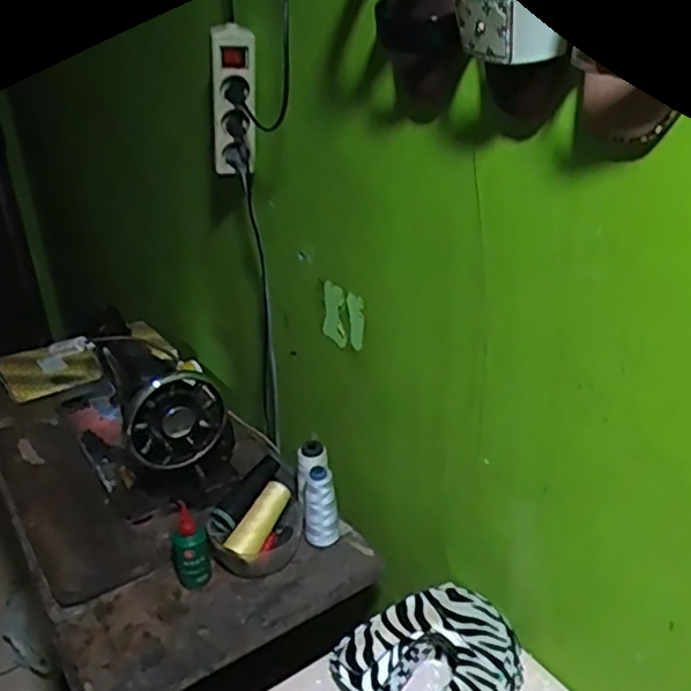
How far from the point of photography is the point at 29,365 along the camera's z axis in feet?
4.901

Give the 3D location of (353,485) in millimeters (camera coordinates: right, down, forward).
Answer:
(11, 215, 1071)

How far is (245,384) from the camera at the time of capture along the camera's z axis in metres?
1.521

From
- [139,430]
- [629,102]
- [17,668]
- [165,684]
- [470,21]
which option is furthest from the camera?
[17,668]

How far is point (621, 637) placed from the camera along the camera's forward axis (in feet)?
2.176

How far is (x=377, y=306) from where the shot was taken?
89.4cm

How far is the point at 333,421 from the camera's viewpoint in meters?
1.068

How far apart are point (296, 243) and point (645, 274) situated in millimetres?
575

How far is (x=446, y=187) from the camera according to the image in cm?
69.8

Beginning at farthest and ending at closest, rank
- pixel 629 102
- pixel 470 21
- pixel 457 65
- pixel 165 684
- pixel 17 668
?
pixel 17 668 → pixel 165 684 → pixel 457 65 → pixel 470 21 → pixel 629 102

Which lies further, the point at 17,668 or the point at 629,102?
the point at 17,668

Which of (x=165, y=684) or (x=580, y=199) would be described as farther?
(x=165, y=684)

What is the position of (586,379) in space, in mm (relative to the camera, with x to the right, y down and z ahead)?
(209, 30, 608)

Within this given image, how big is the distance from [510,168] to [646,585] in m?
0.386

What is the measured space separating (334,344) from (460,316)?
0.996 feet

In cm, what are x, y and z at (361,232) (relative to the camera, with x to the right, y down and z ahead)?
(1.9, -14.0, 87.0)

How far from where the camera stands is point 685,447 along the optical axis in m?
0.547

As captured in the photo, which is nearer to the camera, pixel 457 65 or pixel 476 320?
pixel 457 65

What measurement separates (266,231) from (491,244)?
462mm

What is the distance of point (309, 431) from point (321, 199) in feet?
1.270

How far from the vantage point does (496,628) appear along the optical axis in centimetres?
74.3

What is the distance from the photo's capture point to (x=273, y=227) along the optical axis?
1.027m

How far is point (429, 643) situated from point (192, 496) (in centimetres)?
43.2
